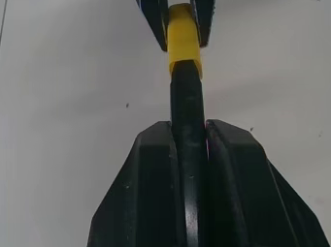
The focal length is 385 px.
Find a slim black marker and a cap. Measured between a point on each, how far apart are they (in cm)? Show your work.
Slim black marker: pixel (184, 98), depth ≈ 10.0 cm
Cap: pixel (181, 41), depth ≈ 11.8 cm
Gap across the image ≈ 1.8 cm
Depth gap = 11.8 - 10.0 = 1.8 cm
Distance = sqrt(gap across the image^2 + depth gap^2) = sqrt(1.8^2 + 1.8^2) = 2.5 cm
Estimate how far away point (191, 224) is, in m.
0.074
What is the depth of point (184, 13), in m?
0.129
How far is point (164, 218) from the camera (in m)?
0.062
